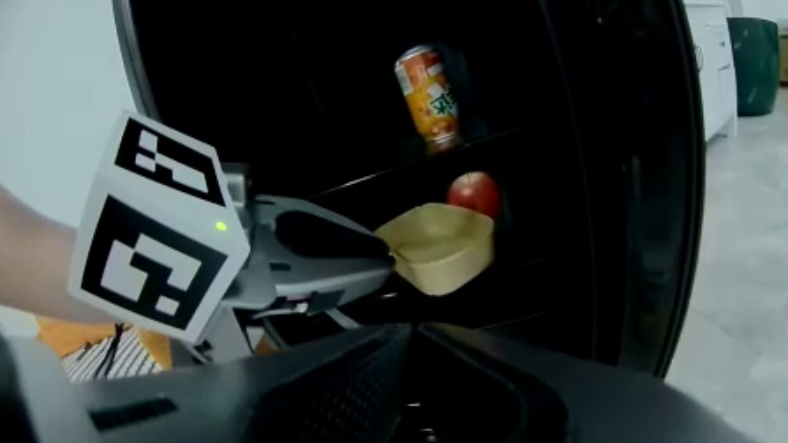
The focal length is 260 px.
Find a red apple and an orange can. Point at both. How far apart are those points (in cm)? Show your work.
Red apple: pixel (476, 193), depth ≈ 34.5 cm
Orange can: pixel (422, 73), depth ≈ 29.7 cm
Gap in the image plane ≈ 16.0 cm
Depth gap = 34.5 - 29.7 = 4.8 cm
Distance = sqrt(gap in the image plane^2 + depth gap^2) = sqrt(16.0^2 + 4.8^2) = 16.7 cm
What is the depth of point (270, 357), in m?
0.06
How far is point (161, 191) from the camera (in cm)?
7.7
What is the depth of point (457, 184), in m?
0.36
